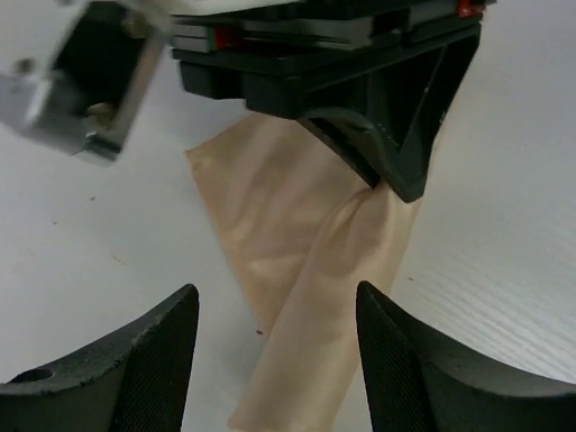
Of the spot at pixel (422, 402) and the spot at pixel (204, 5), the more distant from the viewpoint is the spot at pixel (204, 5).
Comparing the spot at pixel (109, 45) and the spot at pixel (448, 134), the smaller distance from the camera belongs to the spot at pixel (109, 45).
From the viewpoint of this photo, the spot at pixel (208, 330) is 23.5 cm away.
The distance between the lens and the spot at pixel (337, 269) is 20.6 cm.
